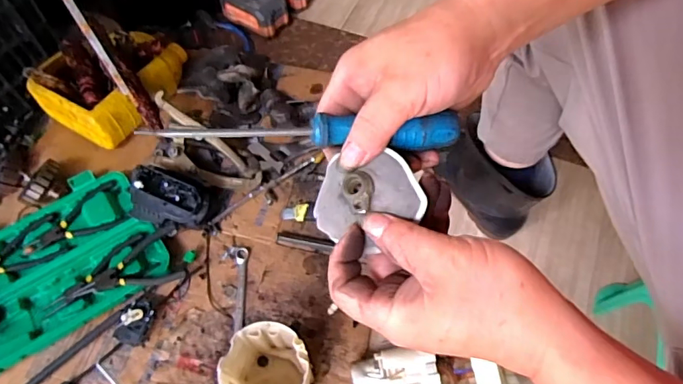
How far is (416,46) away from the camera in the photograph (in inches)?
10.32

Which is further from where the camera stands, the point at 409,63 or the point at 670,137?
the point at 670,137

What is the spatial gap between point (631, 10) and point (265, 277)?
556mm

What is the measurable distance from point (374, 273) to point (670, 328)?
0.729ft

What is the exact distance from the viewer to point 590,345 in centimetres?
22.5

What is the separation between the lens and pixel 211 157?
0.806m

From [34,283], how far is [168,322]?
215 millimetres

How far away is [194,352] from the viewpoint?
668 mm

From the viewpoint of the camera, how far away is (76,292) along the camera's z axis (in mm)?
686

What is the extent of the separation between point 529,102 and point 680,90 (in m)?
0.194

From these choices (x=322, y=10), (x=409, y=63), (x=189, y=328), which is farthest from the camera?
(x=322, y=10)

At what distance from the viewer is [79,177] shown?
77.9 cm

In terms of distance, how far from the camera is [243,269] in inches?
28.26

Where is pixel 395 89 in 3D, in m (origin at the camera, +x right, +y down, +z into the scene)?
(0.030, -0.057, 0.264)

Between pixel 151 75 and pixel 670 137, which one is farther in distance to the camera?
pixel 151 75

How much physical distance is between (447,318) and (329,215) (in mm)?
95

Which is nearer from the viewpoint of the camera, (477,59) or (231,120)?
(477,59)

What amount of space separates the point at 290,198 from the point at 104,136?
1.060 ft

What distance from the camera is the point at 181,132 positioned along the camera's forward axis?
0.278 meters

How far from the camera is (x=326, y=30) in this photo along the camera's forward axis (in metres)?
0.995

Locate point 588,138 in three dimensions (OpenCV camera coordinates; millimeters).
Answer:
(211, -45, 404)

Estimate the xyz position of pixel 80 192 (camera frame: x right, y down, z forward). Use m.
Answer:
(-0.427, 0.002, 0.774)

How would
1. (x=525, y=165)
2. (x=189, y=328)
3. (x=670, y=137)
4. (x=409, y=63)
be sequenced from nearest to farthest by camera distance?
(x=409, y=63), (x=670, y=137), (x=525, y=165), (x=189, y=328)
